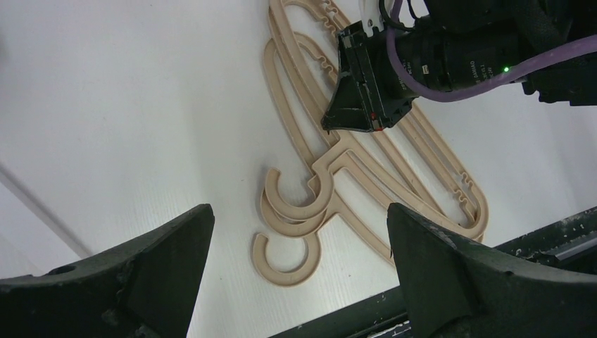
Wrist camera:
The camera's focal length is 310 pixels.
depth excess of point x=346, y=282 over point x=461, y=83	13.4 cm
